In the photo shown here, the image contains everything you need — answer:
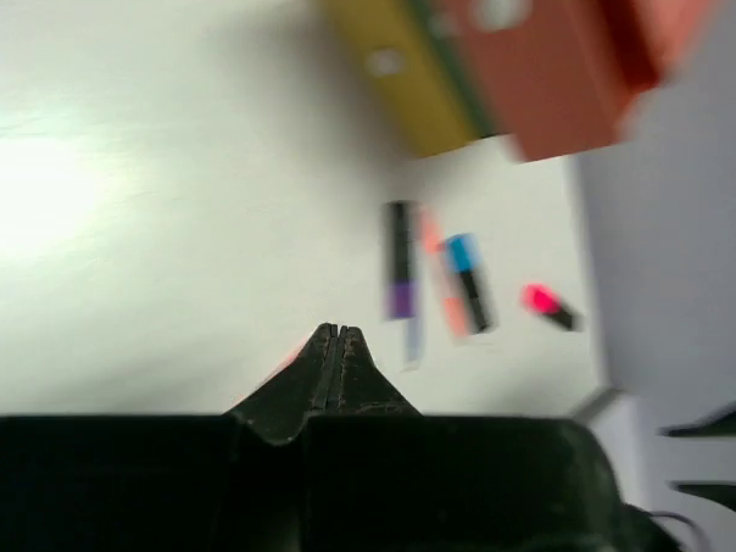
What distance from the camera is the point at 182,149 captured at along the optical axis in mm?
324

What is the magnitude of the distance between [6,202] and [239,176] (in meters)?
0.143

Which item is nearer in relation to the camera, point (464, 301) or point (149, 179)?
point (149, 179)

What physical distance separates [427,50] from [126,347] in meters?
0.302

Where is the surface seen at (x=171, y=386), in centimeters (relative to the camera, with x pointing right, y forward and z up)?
(-13.2, 31.6, -7.4)

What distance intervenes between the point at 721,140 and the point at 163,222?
60.7 centimetres

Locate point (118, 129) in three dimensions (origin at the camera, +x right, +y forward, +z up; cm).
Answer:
(-15.9, 30.0, 9.3)

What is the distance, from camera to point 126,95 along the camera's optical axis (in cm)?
30.3

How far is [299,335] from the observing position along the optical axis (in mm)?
376

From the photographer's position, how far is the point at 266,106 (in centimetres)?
36.4

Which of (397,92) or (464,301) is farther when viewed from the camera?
(464,301)

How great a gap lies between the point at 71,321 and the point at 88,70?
0.155 m

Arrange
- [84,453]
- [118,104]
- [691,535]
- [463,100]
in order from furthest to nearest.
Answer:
[691,535]
[463,100]
[118,104]
[84,453]

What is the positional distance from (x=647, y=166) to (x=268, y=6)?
0.509 m

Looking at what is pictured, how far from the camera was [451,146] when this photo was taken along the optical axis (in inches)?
16.76

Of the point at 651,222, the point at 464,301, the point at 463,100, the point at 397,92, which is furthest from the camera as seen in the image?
the point at 651,222

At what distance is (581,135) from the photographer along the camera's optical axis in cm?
28.2

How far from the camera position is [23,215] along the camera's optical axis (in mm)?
269

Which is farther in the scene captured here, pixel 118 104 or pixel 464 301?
pixel 464 301

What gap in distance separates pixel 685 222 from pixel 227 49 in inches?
22.50

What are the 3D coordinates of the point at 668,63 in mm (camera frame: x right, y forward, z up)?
(175, 281, 123)

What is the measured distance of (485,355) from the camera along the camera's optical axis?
0.510 metres

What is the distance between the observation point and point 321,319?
388mm
